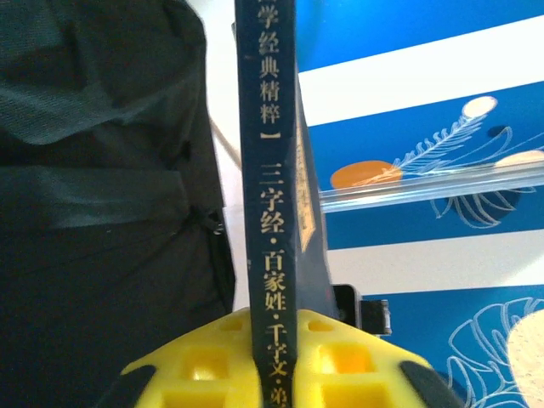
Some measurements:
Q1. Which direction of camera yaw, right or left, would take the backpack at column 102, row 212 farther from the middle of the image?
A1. right

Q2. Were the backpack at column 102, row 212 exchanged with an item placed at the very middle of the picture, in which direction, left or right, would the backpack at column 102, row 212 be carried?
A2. right

